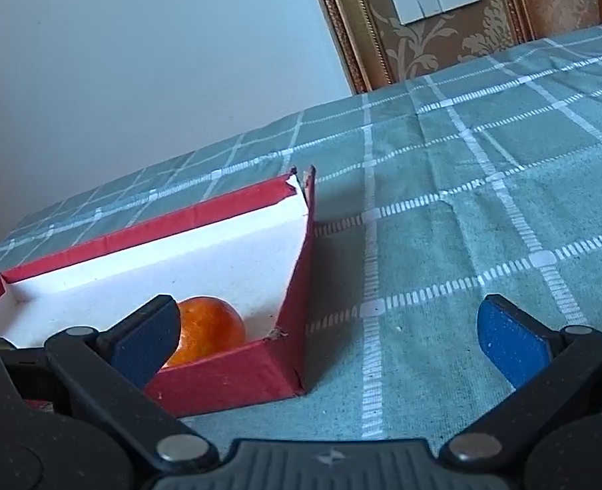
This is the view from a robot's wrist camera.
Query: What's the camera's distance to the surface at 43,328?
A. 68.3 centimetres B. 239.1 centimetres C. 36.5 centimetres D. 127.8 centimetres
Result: C
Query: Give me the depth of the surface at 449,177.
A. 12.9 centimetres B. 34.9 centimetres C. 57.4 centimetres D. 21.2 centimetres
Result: B
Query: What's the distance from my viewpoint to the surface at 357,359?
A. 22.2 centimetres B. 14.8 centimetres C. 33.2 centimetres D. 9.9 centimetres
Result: A
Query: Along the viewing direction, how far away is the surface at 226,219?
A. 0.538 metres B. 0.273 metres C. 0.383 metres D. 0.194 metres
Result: C
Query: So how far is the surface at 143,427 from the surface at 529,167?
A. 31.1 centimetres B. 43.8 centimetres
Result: A
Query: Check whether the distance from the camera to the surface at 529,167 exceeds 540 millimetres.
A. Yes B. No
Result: B
